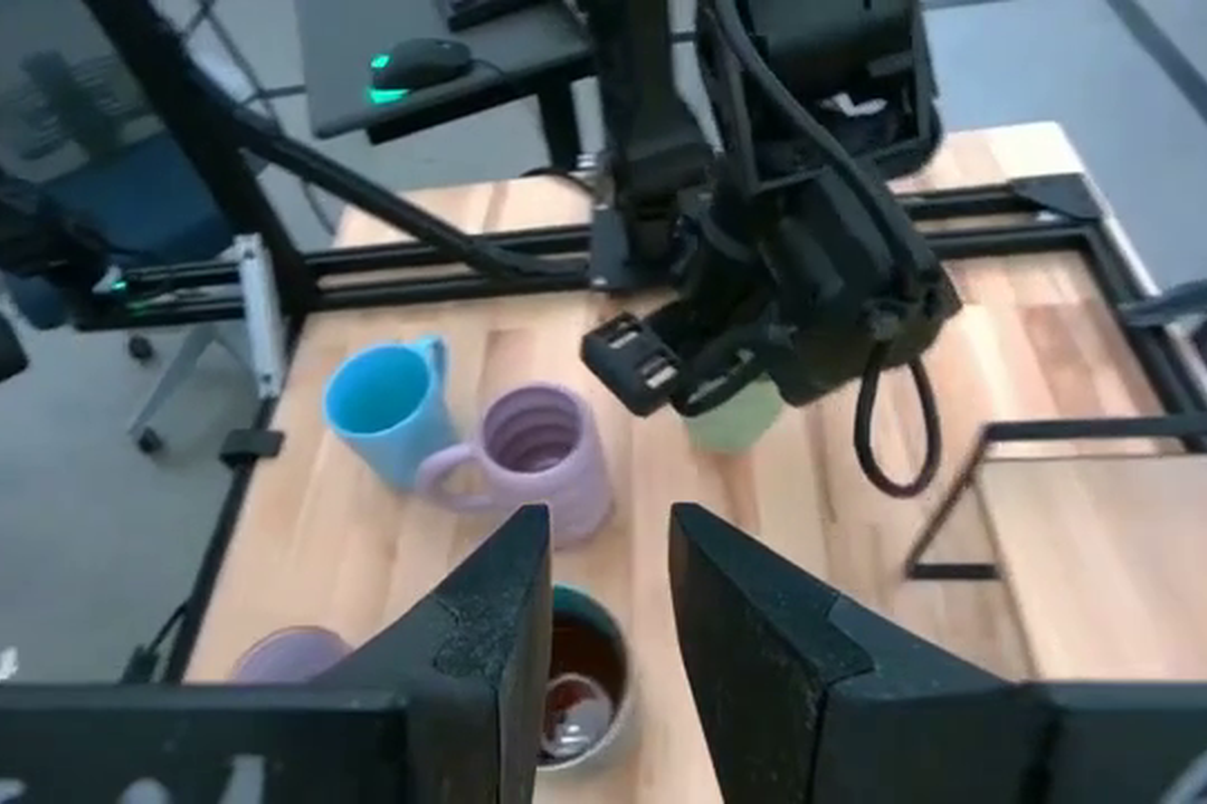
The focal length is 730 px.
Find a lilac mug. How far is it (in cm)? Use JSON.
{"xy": [562, 483], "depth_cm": 47.6}
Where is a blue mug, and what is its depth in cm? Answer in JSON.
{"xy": [383, 389], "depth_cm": 58.7}
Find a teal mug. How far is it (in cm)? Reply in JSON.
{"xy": [725, 432], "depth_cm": 53.1}
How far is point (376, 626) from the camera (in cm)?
53.5
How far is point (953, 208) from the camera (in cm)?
66.9
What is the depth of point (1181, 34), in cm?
208.5
